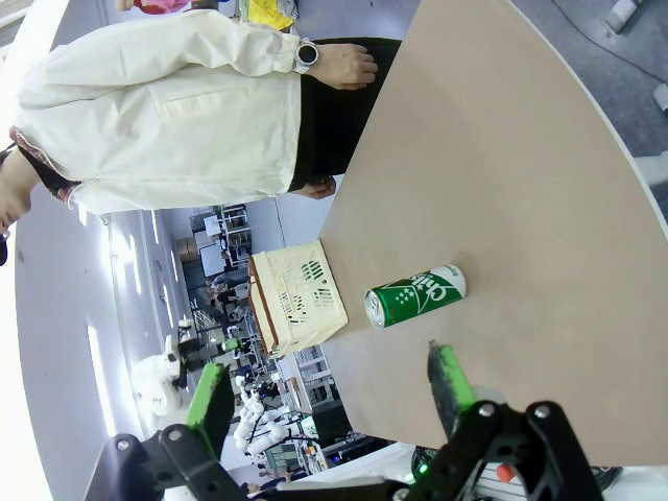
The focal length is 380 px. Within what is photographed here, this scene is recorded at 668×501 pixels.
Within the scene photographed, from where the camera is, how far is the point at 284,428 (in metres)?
3.08

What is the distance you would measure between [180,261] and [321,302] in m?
4.88

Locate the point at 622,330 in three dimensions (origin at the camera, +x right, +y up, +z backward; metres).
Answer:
(0.267, -0.067, -0.274)

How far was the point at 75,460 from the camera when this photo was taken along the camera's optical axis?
2.03m

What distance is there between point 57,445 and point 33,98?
2511 mm

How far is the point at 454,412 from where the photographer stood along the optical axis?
0.11 meters

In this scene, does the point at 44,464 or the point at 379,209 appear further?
the point at 44,464

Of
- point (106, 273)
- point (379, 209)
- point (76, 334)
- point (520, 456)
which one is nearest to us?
point (520, 456)

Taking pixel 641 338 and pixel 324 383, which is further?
pixel 324 383

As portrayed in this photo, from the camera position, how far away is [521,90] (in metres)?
0.33

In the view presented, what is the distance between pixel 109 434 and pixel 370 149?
11.436 ft

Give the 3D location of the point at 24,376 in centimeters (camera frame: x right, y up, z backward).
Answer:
(-204.1, -78.0, -179.7)

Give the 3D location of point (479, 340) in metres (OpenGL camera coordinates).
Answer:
(0.202, -0.116, -0.493)

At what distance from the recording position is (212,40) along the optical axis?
0.55 meters

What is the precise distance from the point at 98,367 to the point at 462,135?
12.206ft

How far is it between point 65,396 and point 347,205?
2.80 m

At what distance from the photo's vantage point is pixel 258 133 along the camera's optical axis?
702 mm

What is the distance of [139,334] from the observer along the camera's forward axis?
453.9 cm

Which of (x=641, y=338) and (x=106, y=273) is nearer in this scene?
(x=641, y=338)

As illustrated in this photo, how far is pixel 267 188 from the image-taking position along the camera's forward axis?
2.735ft

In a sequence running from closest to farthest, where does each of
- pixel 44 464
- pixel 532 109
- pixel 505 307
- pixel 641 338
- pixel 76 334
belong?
1. pixel 641 338
2. pixel 532 109
3. pixel 505 307
4. pixel 44 464
5. pixel 76 334

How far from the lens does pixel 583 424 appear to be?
32.9cm

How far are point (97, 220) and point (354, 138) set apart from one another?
4.23 metres
